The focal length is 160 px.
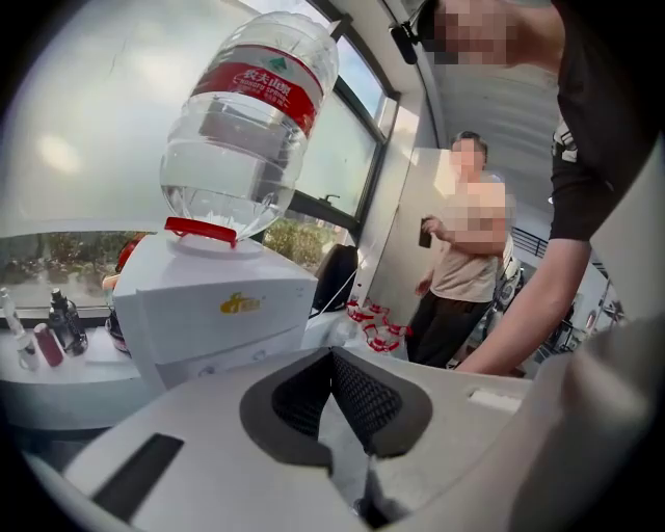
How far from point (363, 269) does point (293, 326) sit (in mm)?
1161

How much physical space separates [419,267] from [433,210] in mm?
451

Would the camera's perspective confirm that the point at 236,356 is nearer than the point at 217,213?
No

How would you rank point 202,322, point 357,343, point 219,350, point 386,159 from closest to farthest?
point 202,322 → point 219,350 → point 357,343 → point 386,159

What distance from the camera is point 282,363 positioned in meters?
0.08

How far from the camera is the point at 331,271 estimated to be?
1049mm

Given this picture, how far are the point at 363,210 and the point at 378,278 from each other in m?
0.63

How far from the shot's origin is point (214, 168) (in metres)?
0.15

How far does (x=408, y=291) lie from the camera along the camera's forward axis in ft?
3.75

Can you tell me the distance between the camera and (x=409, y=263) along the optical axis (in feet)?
3.75

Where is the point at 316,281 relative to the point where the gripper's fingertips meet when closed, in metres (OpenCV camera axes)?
(-0.037, -0.025, 0.190)

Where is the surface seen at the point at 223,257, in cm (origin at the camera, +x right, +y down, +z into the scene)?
(-16.1, -1.4, 20.9)

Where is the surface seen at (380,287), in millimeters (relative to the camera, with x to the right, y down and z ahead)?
(421, 178, 1295)

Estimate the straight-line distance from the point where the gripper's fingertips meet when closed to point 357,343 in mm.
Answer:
760

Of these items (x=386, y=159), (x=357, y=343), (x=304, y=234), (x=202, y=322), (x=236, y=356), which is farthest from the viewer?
(x=386, y=159)

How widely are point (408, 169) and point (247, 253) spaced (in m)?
1.43

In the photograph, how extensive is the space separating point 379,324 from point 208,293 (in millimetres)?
942

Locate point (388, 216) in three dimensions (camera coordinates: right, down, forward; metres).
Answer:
(0.480, -0.423, 1.251)

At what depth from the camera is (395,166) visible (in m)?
1.20

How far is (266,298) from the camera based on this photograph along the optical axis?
0.701 feet

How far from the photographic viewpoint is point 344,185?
1.12 meters

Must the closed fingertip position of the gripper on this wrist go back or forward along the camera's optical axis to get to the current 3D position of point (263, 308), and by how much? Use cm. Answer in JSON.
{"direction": "forward", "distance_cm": 10.4}

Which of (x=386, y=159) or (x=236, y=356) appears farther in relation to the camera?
(x=386, y=159)

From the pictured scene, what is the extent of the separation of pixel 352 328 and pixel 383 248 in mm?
725

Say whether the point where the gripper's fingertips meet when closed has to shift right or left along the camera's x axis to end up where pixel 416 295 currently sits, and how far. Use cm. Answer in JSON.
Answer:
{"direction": "right", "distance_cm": 64.1}

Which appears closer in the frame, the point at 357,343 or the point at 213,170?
the point at 213,170

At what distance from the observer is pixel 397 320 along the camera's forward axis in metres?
1.19
